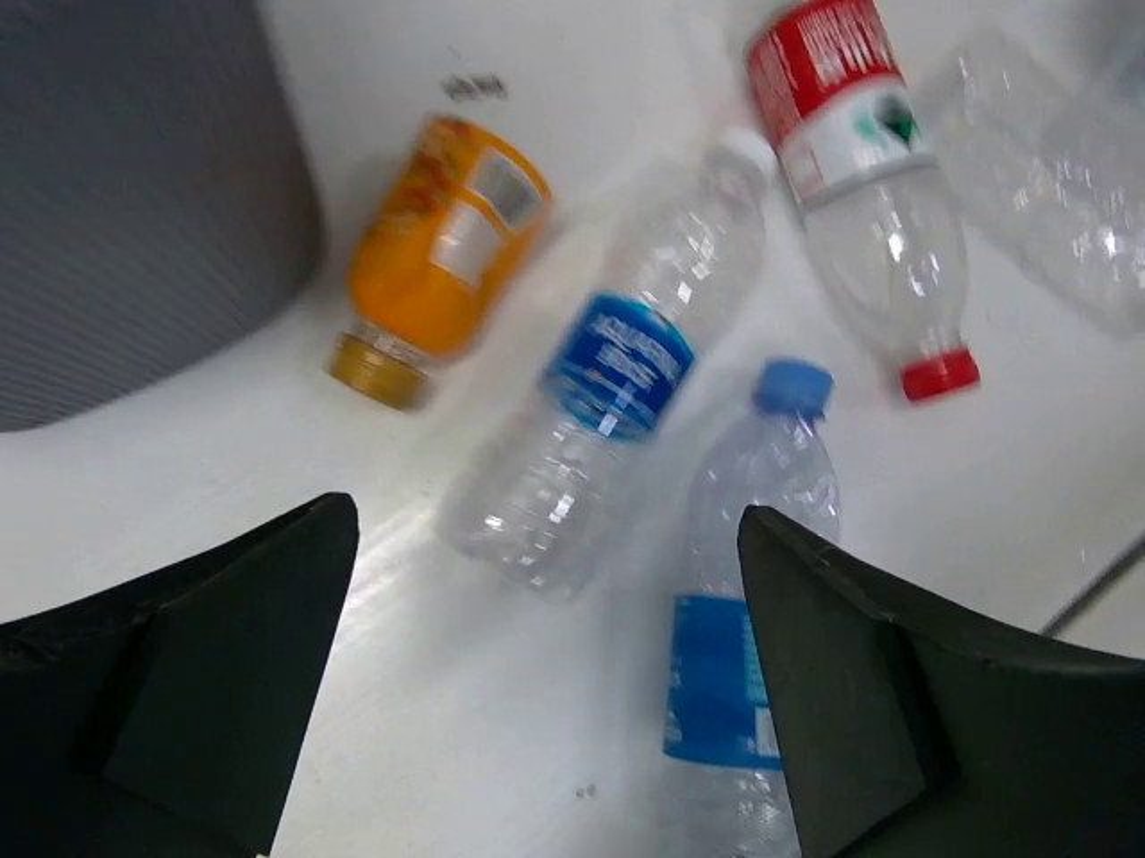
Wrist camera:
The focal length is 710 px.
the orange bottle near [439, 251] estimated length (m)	0.115
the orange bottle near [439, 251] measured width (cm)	6.0
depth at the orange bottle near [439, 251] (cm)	27.1
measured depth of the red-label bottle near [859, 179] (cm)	30.2
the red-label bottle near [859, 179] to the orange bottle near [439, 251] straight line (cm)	18.2
